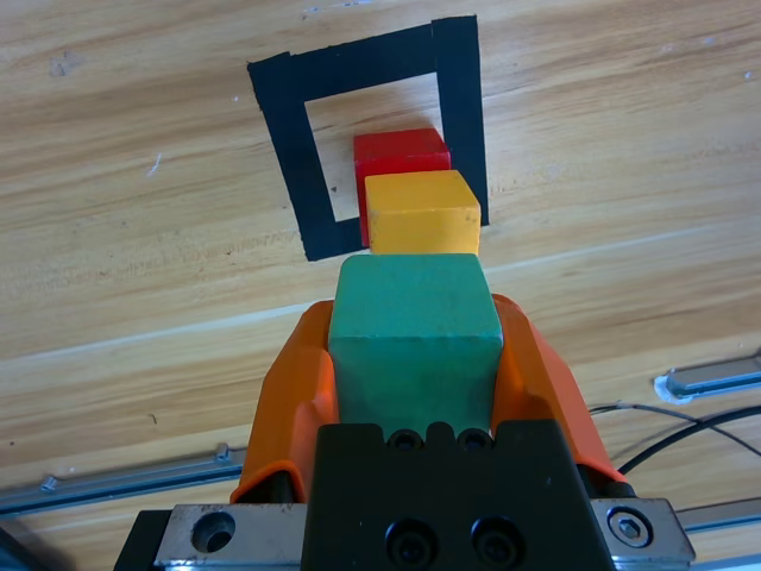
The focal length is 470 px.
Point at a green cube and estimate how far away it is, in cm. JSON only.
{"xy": [416, 330], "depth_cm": 11.1}
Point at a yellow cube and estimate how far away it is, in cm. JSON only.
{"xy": [421, 213], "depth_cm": 16.4}
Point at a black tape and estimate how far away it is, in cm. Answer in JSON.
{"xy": [442, 46], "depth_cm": 20.7}
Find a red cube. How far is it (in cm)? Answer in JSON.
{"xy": [416, 149], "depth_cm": 19.9}
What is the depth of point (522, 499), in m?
0.067
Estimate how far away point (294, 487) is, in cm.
8.6
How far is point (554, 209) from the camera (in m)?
0.254
